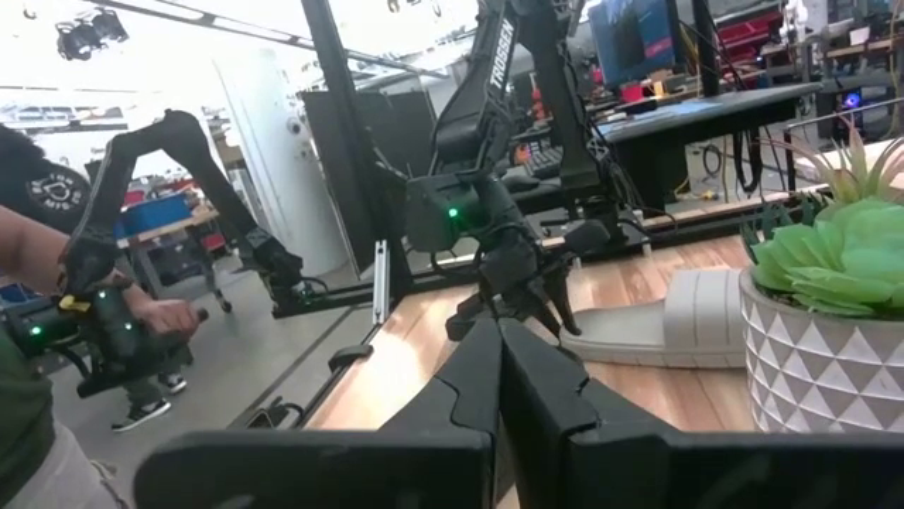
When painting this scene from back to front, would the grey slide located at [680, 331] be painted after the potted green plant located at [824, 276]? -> No
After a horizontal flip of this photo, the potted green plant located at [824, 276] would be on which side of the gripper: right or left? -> Left
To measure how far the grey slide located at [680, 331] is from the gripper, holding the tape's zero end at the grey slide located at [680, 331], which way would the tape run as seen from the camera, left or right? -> Left
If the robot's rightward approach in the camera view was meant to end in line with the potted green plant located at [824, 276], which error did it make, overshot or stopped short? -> Stopped short
